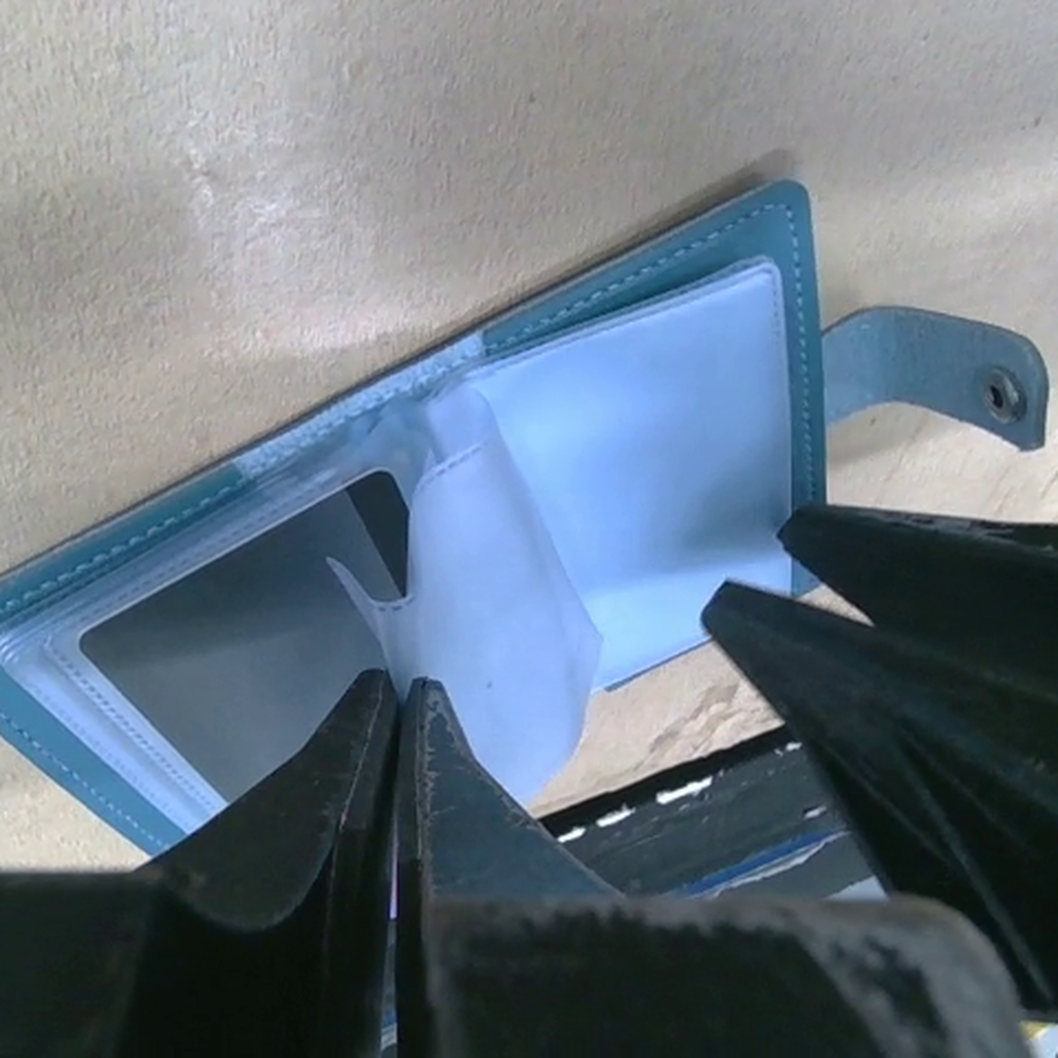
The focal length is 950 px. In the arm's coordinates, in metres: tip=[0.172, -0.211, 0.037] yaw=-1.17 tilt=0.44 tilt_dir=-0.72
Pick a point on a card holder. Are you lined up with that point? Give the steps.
Card holder: at (488, 530)
Going straight down, the gripper lands at: (367, 625)
Offset right in the picture ≈ 0.023 m
Offset up in the picture ≈ 0.011 m
Picture right, in the arm's axes = (cos(yaw), sin(yaw)) = (cos(-1.17), sin(-1.17)) = (0.390, -0.921)
Picture up, in the arm's axes = (-sin(yaw), cos(yaw)) = (0.921, 0.390)
Move = offset right × picture right + offset up × picture up = 0.023 × (0.390, -0.921) + 0.011 × (0.921, 0.390) = (0.019, -0.017) m
Target = tip + move = (0.172, -0.211) + (0.019, -0.017) = (0.191, -0.228) m
Distance to move = √(0.019² + (-0.017)²) = 0.025 m
Lined up (within 0.02 m)? 0.025 ≥ 0.02, so no
